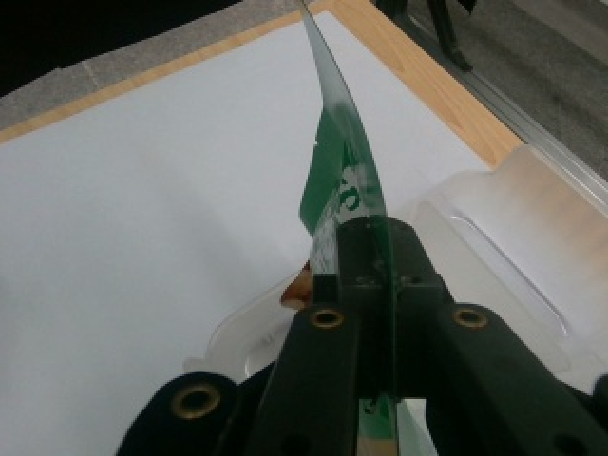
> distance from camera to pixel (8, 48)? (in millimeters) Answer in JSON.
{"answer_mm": 1061}
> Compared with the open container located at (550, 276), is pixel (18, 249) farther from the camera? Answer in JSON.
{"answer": true}
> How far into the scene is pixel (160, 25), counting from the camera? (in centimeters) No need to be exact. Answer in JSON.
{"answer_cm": 130}
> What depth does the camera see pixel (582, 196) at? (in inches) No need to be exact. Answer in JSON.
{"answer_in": 9}
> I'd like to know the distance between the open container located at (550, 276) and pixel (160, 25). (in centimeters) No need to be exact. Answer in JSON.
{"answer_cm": 136}
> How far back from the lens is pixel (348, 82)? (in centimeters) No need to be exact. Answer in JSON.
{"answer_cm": 40}
